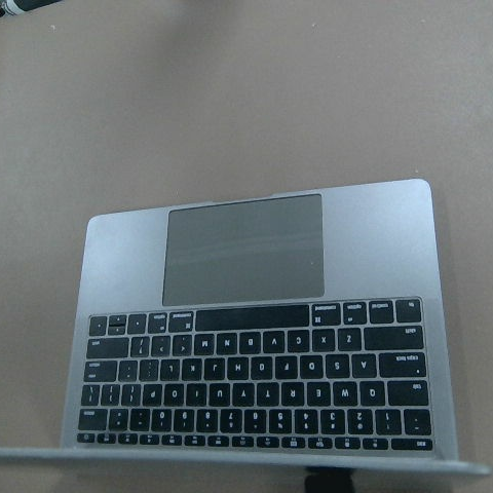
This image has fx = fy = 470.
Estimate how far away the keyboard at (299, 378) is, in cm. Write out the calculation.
Real size ≈ 27.3 cm
Endpoints: (82, 387), (426, 373)
Size in the image = √((426 − 82)² + (387 − 373)²) = 344 px
Distance = focal length × real size ÷ size in the image = 470 × 27.3 ÷ 344 = 37.3 cm
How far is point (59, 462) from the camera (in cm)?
38.5
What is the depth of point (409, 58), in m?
0.407
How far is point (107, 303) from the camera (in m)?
0.408
